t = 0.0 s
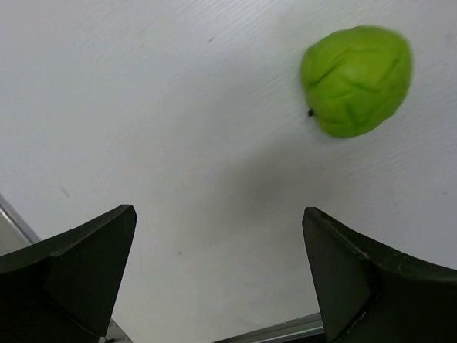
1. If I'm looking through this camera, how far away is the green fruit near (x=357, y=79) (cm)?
18 centimetres
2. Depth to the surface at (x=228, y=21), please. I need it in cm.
23 centimetres
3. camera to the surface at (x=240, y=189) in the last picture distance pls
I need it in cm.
29 centimetres
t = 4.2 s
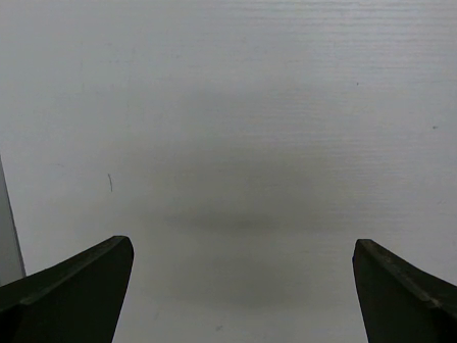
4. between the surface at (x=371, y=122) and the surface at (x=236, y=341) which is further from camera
the surface at (x=236, y=341)
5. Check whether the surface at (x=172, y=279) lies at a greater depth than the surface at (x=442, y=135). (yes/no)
yes
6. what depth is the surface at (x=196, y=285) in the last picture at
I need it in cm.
31 centimetres
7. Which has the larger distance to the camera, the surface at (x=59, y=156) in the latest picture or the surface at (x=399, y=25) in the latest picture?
the surface at (x=59, y=156) in the latest picture
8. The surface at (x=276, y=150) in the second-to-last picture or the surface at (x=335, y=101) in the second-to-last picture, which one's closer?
the surface at (x=335, y=101) in the second-to-last picture
